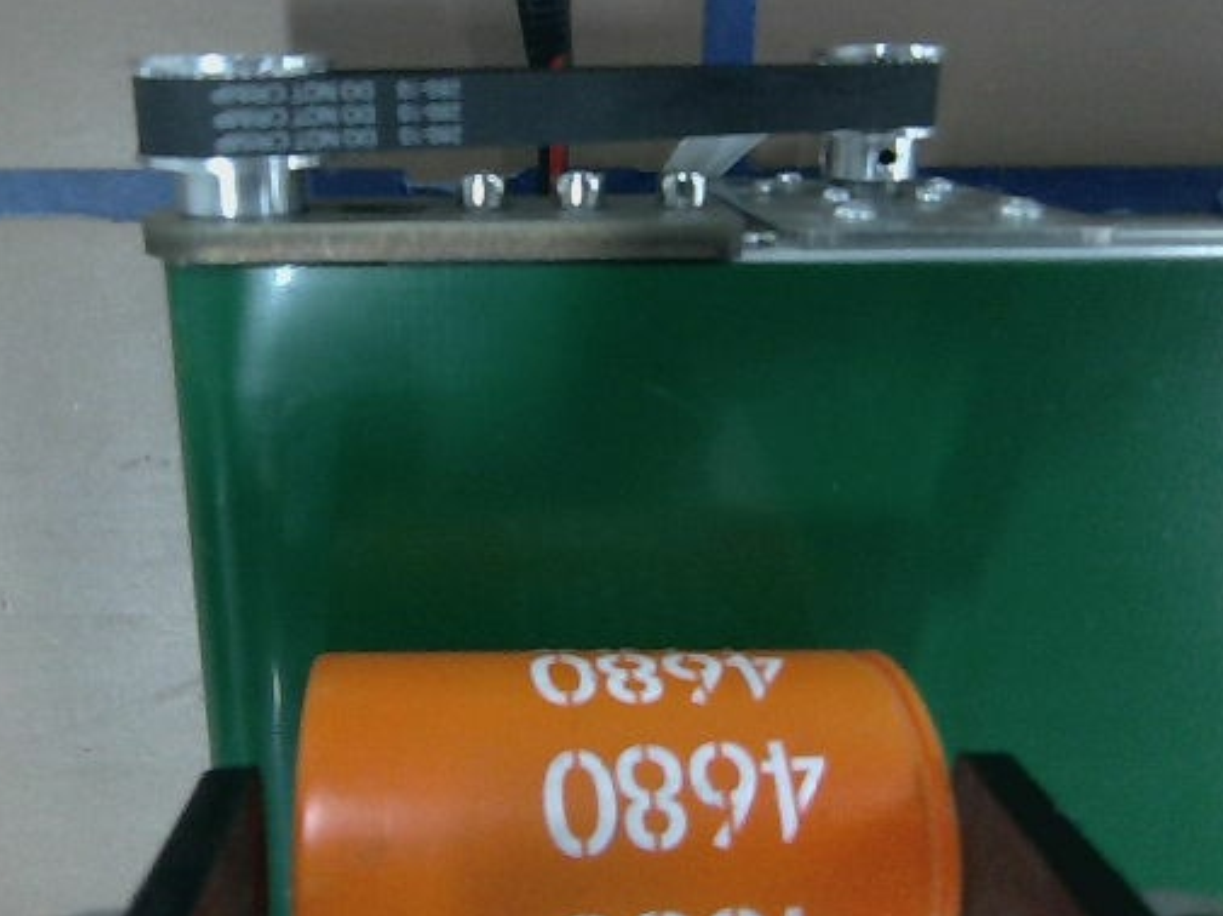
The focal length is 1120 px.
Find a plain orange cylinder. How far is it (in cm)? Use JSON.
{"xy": [618, 803], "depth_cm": 13.5}
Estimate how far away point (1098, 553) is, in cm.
17.2
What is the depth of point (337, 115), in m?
0.147
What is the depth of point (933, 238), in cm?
15.8
